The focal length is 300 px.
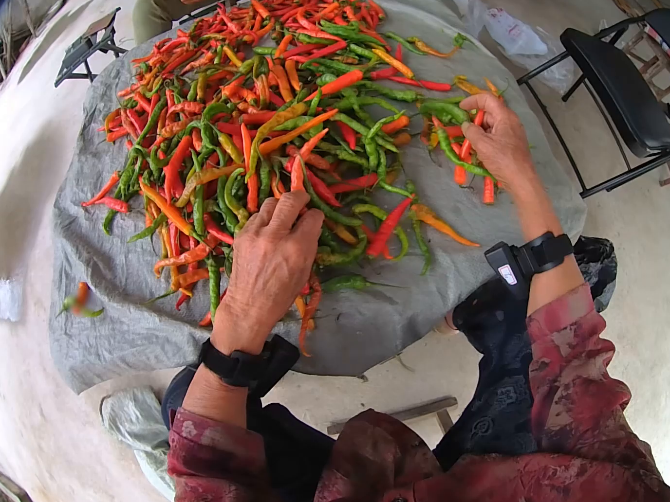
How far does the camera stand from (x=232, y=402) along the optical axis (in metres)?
0.243

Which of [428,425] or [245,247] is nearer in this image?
[245,247]

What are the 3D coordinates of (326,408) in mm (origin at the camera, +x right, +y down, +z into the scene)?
(-33, 403, 696)

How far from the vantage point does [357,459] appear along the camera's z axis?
13.30 inches

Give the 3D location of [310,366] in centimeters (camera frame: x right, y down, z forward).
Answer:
(-3.1, 13.0, 32.3)

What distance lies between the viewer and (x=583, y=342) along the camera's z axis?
21.2 centimetres

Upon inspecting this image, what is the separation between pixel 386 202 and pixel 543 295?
0.721ft

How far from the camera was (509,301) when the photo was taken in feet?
1.102

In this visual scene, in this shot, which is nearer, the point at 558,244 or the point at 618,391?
the point at 618,391

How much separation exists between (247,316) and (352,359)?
0.142 meters

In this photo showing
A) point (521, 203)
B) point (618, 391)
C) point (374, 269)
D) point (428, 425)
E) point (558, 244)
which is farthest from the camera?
point (428, 425)

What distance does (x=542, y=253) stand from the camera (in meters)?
0.244

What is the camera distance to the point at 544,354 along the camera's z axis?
9.60 inches

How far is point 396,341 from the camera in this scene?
336 millimetres

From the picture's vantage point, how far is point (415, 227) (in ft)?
1.177

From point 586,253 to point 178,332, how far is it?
0.991 m

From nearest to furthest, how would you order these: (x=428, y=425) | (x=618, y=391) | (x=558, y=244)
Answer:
(x=618, y=391)
(x=558, y=244)
(x=428, y=425)

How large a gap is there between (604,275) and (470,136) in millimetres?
757

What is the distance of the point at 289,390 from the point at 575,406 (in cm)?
67.2

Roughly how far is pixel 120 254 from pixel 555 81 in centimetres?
156.4

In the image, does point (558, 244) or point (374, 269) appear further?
point (374, 269)

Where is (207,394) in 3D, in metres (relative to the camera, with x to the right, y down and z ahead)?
(-0.121, 0.128, 0.234)

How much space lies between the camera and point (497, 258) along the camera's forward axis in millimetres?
294
